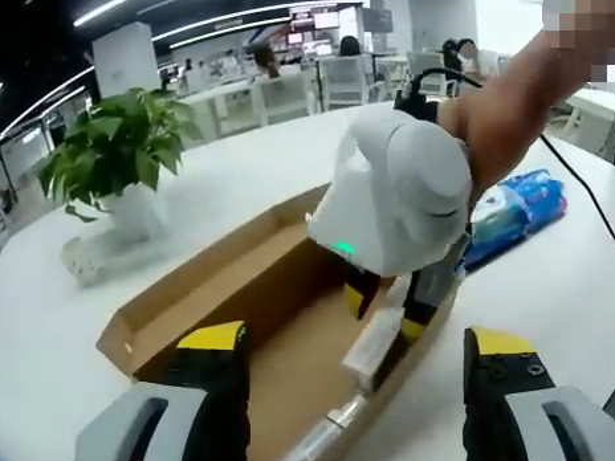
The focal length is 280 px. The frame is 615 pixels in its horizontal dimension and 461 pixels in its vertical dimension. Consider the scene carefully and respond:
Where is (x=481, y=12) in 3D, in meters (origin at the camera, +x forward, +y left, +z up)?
(3.470, -3.270, 4.326)

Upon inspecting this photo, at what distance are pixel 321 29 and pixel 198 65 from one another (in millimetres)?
3797

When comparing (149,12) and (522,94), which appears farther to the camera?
(149,12)

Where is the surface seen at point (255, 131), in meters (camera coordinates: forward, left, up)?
(1.008, 0.206, 0.368)

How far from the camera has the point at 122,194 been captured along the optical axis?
0.446m

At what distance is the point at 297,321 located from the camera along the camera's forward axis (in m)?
0.316

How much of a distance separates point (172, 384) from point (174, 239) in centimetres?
49.3

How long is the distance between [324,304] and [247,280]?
0.109 metres

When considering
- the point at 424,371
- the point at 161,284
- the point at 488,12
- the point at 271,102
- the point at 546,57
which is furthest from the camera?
the point at 488,12

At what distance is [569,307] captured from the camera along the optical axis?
22.2cm

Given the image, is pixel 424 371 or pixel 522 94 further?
pixel 424 371

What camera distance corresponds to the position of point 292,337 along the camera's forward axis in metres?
0.299

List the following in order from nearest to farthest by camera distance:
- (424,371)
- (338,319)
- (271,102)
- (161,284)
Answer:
(424,371), (338,319), (161,284), (271,102)

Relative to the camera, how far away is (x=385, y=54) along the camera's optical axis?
3.373 meters

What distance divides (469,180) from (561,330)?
281 mm

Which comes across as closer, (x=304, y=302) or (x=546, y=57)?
(x=546, y=57)

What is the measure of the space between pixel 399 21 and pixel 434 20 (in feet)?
2.669

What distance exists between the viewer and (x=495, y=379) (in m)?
0.064

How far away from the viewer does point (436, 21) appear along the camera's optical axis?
4.489 meters

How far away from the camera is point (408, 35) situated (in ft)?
16.722

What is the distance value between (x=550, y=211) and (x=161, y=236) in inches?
28.37

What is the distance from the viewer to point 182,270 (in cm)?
36.3

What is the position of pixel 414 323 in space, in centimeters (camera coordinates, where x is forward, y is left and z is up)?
(20.1, -8.1, -7.5)
